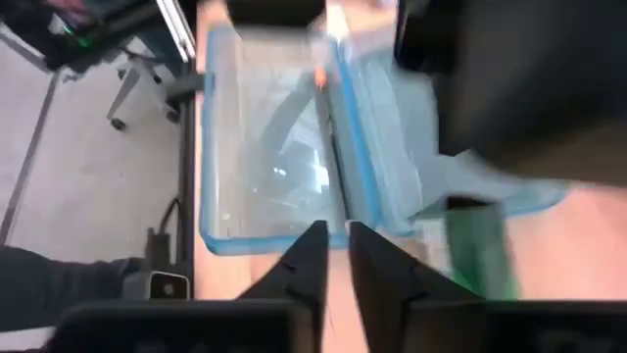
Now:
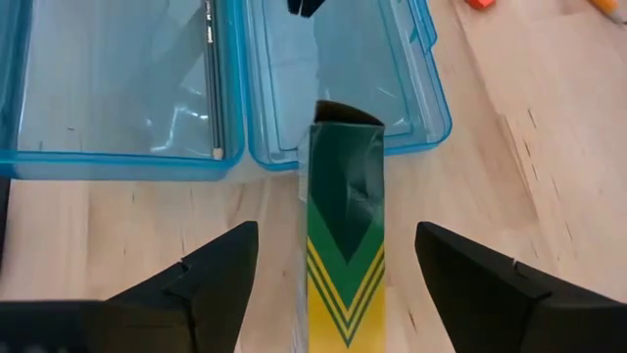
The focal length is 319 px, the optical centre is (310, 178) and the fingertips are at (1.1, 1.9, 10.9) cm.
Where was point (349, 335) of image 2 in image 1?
out of view
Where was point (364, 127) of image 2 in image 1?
[485, 207]
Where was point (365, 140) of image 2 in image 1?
[489, 216]
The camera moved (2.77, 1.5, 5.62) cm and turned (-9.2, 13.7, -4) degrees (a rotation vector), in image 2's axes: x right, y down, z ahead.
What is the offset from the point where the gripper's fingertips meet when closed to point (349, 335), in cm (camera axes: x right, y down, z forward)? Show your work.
Match in image 1: out of view, so can't triangulate
Estimated depth ≈ 9.8 cm
Right of the camera = (x - centre x) × depth / focal length = (349 - 310) × 9.8 / 319 = 1.2 cm
Down from the camera = (y - centre y) × depth / focal length = (335 - 178) × 9.8 / 319 = 4.8 cm
From the fingertips = (right, down, depth) - fingertips = (1.2, 4.8, 9.8) - (1.1, 1.9, 10.9) = (0.1, 2.9, -1.1) cm
Would closing now pinch that exact spot? no
